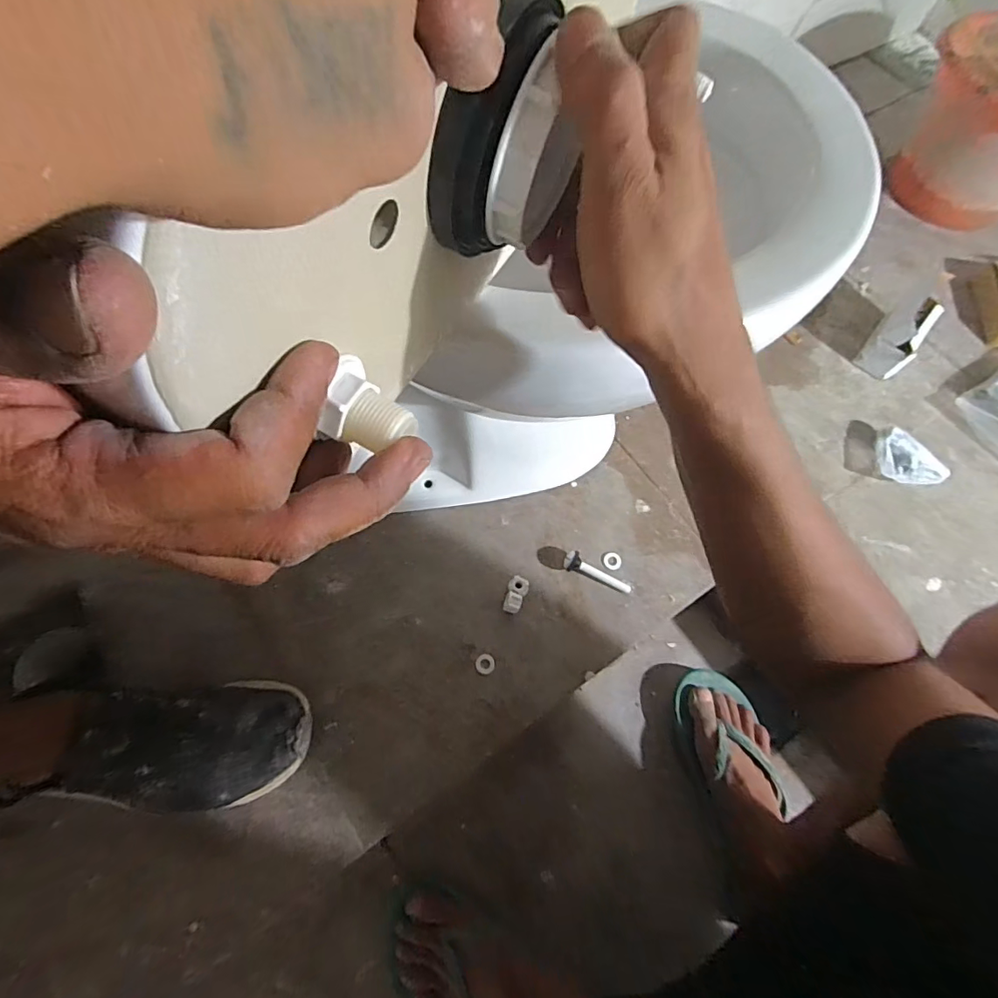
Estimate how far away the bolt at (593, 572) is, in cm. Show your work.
Edges: (563, 560), (631, 587)
True span ≈ 8.6 cm
Span in the image = √((631 - 563)² + (587 - 560)²) = 73 px
Focal length ≈ 520 px
Distance from the camera = focal length × true span / span in the image = 520 × 8.6 / 73 = 61.3 cm
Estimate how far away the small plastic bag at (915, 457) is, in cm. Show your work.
Edges: (878, 430), (942, 483)
True span ≈ 10.7 cm
Span in the image = √((942 - 878)² + (483 - 430)²) = 83 px
Distance from the camera = focal length × true span / span in the image = 520 × 10.7 / 83 = 67.0 cm
